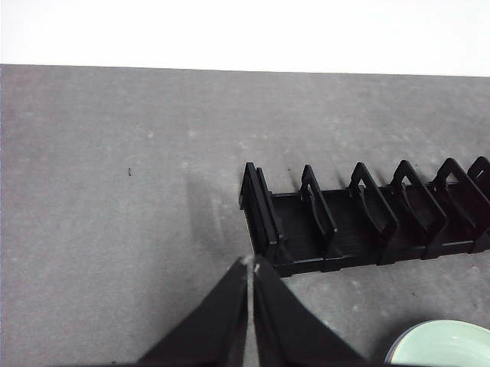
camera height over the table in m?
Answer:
0.368 metres
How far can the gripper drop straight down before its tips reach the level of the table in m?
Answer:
0.260 metres
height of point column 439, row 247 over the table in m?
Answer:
0.021 metres
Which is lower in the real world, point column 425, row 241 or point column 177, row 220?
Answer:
point column 177, row 220
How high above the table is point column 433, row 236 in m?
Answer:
0.040 metres
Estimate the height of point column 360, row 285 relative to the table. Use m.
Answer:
0.000 metres
